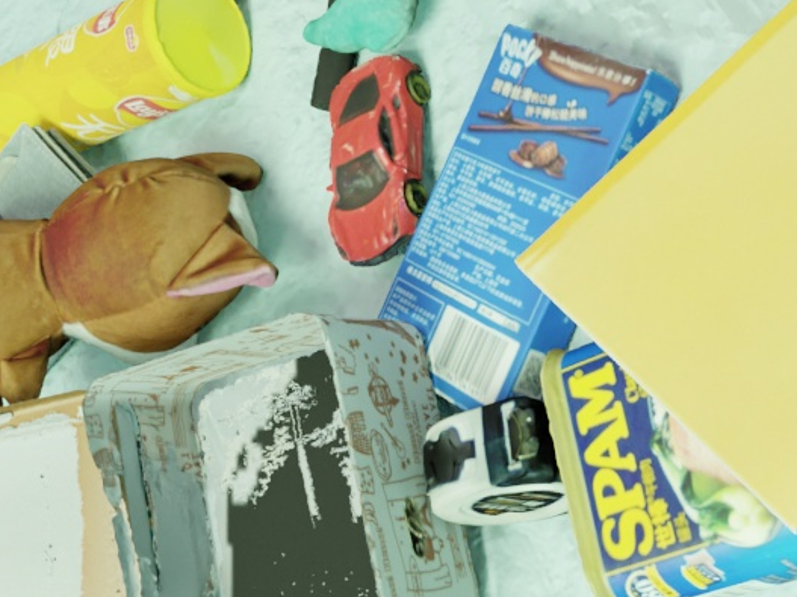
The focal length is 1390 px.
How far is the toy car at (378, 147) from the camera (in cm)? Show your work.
Edge pixels: (377, 56), (377, 265)
True span ≈ 9.7 cm
Span in pixels = 265 - 56 = 209 px
Distance from the camera = focal length × true span / span in pixels = 1390 × 9.7 / 209 = 64.5 cm
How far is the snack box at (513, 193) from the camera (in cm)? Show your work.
Edge pixels: (596, 53), (444, 398)
True span ≈ 15.9 cm
Span in pixels = √((596 - 444)² + (398 - 53)²) = 377 px
Distance from the camera = focal length × true span / span in pixels = 1390 × 15.9 / 377 = 58.6 cm
